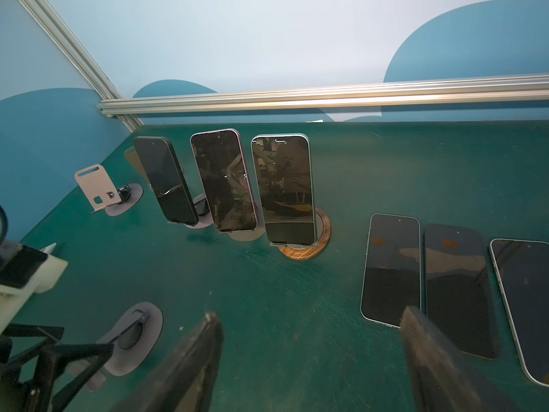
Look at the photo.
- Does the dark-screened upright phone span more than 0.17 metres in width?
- no
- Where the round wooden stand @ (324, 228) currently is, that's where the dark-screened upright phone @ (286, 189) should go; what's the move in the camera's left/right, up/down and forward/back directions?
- 0.05 metres to the right, 0.06 metres down, 0.08 metres forward
